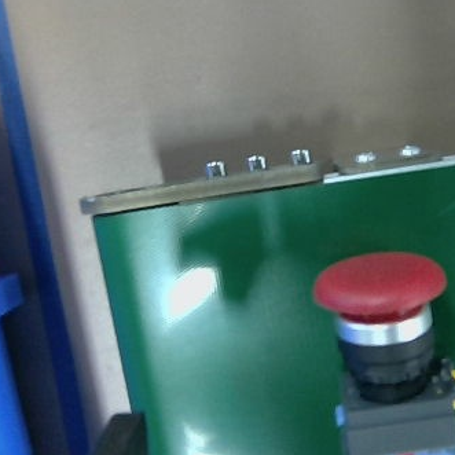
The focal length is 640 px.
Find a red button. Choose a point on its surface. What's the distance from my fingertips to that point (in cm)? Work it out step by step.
Where the fingertips would meet: pixel (347, 425), depth ≈ 16.0 cm
Red button: pixel (369, 289), depth ≈ 20.1 cm
Forward = object depth - fingertip depth = 20.1 - 16.0 = 4.1 cm
Right of the fingertips ≈ 1.0 cm
Down from the fingertips ≈ -2.8 cm
Distance = sqrt(forward^2 + right^2 + down^2) = sqrt(4.1^2 + 1.0^2 + (-2.8)^2) = 5.1 cm
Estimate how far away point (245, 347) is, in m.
0.215
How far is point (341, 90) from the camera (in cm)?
27.1
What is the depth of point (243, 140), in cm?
27.4
